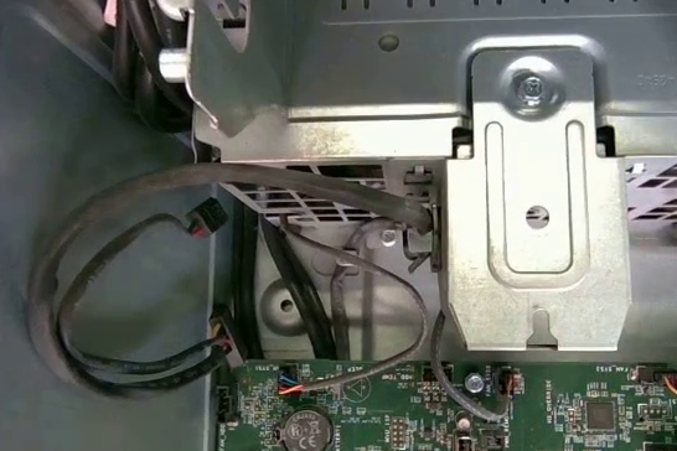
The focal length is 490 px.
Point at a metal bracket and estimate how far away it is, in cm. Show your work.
Location: (537, 206)
Endpoints: (527, 50), (538, 317)
Size in the image = √((538 − 527)² + (317 − 50)²) = 267 px
Actual size ≈ 6.9 cm
Distance = focal length × actual size ÷ size in the image = 490 × 6.9 ÷ 267 = 12.7 cm
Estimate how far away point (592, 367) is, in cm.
20.8
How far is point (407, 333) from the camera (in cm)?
21.9
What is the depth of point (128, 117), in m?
0.14
